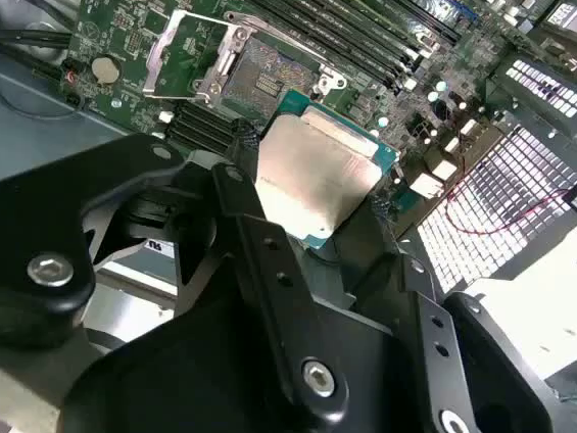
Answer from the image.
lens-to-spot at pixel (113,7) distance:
0.276 meters
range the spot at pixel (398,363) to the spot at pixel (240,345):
0.036 meters
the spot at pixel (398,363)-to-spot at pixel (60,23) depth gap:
0.206 meters
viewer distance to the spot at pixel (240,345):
0.069 meters
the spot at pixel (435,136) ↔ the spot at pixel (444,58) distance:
0.062 meters
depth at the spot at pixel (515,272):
0.231 meters
